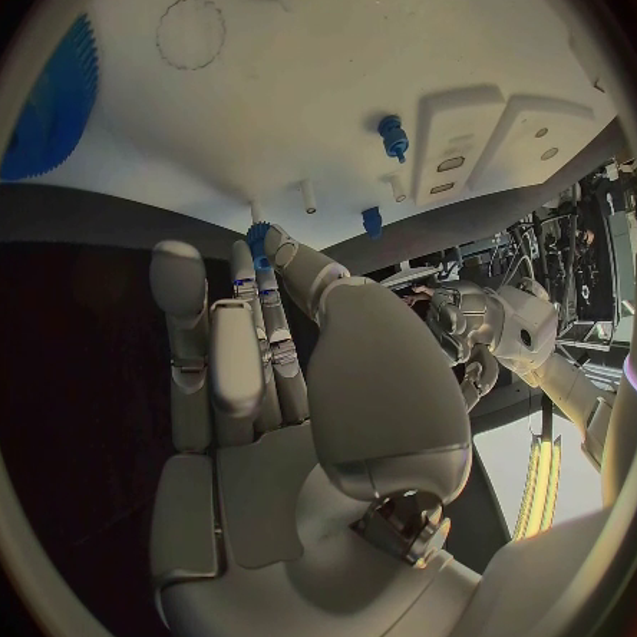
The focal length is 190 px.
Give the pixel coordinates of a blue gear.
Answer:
(59, 89)

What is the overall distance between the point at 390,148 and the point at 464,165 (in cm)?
8.6

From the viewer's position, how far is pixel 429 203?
192mm

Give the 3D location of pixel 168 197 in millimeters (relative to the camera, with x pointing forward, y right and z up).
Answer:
(89, -93, 60)

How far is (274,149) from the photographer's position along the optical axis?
3.53 inches

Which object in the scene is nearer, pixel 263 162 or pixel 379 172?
pixel 263 162

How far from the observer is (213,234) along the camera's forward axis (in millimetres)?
164

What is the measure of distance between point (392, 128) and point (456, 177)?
0.312 ft

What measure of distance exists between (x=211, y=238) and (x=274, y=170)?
4.03 inches

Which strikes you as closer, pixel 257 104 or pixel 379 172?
pixel 257 104

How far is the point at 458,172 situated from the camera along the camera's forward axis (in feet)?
0.40

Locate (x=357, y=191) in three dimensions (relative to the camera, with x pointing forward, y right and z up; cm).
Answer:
(15.2, 3.5, 8.8)

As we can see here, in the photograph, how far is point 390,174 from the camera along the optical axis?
13.4 cm

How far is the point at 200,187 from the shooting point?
3.72 inches

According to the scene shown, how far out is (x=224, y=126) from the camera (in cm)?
6.5

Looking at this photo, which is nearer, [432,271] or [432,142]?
[432,142]

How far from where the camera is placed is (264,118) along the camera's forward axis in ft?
0.23

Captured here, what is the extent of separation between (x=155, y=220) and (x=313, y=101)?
0.13 metres
